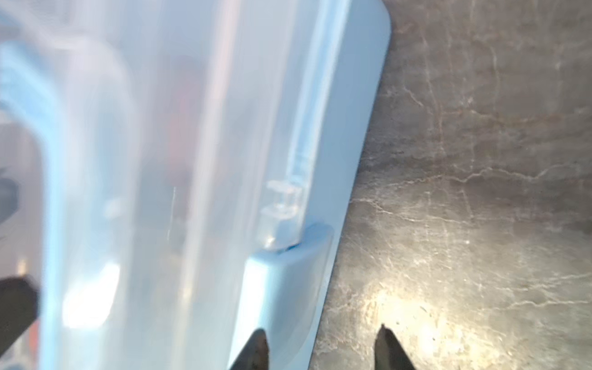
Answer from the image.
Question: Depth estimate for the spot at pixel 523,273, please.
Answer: 13.0 cm

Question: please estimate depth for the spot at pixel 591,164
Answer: 11.5 cm

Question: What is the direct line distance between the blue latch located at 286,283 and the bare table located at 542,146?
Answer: 11.9 cm

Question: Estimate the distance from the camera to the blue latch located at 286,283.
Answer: 10.3 cm

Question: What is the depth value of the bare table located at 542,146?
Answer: 12.3 cm

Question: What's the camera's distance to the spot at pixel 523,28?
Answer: 12.3 cm

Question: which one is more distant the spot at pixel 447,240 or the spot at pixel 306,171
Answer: The spot at pixel 447,240

